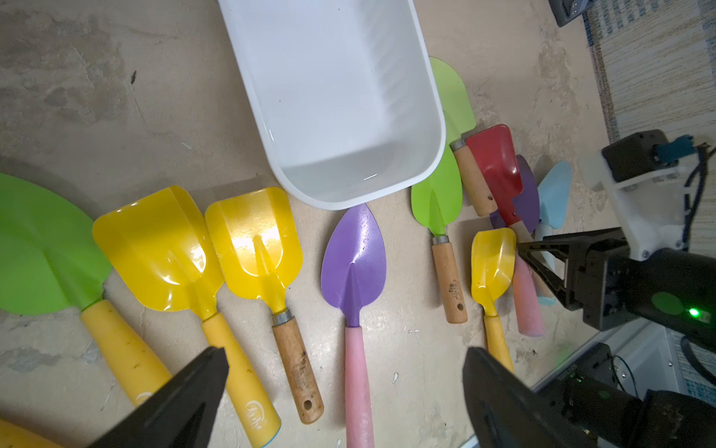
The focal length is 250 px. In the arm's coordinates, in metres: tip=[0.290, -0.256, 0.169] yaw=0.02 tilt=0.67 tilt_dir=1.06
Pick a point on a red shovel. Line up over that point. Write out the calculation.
Red shovel: at (496, 163)
Going straight down, the gripper lands at: (287, 291)
Error right in the image ≈ 0.260 m
Error up in the image ≈ 0.137 m
Image right, in the arm's axes = (cos(yaw), sin(yaw)) = (cos(0.02), sin(0.02)) = (1.000, 0.020)
Image up, in the arm's axes = (-sin(yaw), cos(yaw)) = (-0.020, 1.000)
Move = error right · image right + error up · image up = 0.260 · (1.000, 0.020) + 0.137 · (-0.020, 1.000) = (0.257, 0.142) m
New position = tip + move = (0.290, -0.256) + (0.257, 0.142) = (0.547, -0.114) m
Length of the move = √(0.257² + 0.142²) = 0.294 m
Lined up before the move (within 0.02 m)? 0.294 ≥ 0.02, so no
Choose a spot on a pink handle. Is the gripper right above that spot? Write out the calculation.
Pink handle: at (358, 385)
Going straight down, the gripper lands at: (287, 291)
Error right in the image ≈ 0.064 m
Error up in the image ≈ -0.083 m
Image right, in the arm's axes = (cos(yaw), sin(yaw)) = (cos(0.02), sin(0.02)) = (1.000, 0.020)
Image up, in the arm's axes = (-sin(yaw), cos(yaw)) = (-0.020, 1.000)
Move = error right · image right + error up · image up = 0.064 · (1.000, 0.020) + (-0.083) · (-0.020, 1.000) = (0.066, -0.082) m
New position = tip + move = (0.290, -0.256) + (0.066, -0.082) = (0.356, -0.338) m
Length of the move = √(0.066² + (-0.082)²) = 0.105 m
Lined up (within 0.02 m)? 0.105 ≥ 0.02, so no
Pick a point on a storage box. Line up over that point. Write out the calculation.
Storage box: at (336, 97)
Going straight down, the gripper lands at: (287, 291)
Error right in the image ≈ 0.046 m
Error up in the image ≈ 0.182 m
Image right, in the arm's axes = (cos(yaw), sin(yaw)) = (cos(0.02), sin(0.02)) = (1.000, 0.020)
Image up, in the arm's axes = (-sin(yaw), cos(yaw)) = (-0.020, 1.000)
Move = error right · image right + error up · image up = 0.046 · (1.000, 0.020) + 0.182 · (-0.020, 1.000) = (0.042, 0.183) m
New position = tip + move = (0.290, -0.256) + (0.042, 0.183) = (0.332, -0.073) m
Length of the move = √(0.042² + 0.183²) = 0.188 m
Lined up before the move (within 0.02 m)? 0.188 ≥ 0.02, so no
